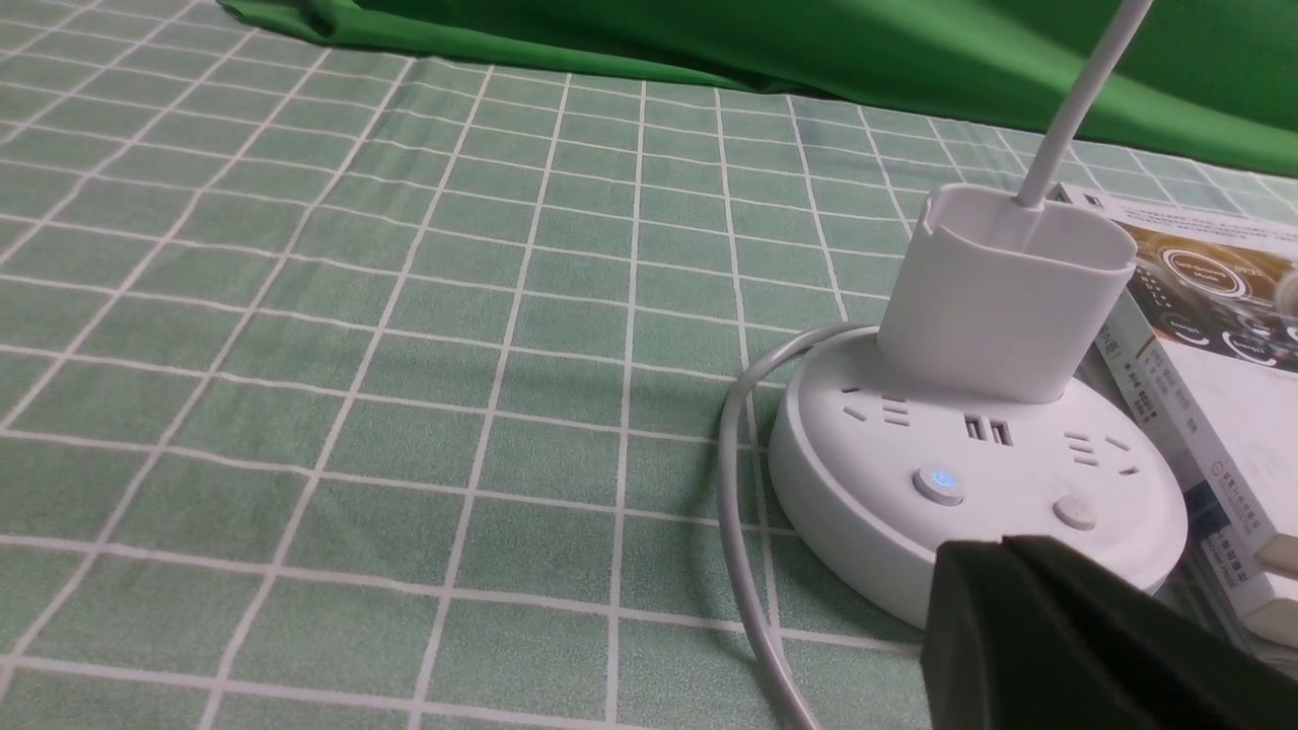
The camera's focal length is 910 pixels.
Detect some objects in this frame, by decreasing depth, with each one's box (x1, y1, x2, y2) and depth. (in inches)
- white box: [1053, 185, 1298, 576]; 15.0 in
- white box: [1078, 347, 1298, 679]; 12.0 in
- white box: [1097, 325, 1298, 667]; 10.8 in

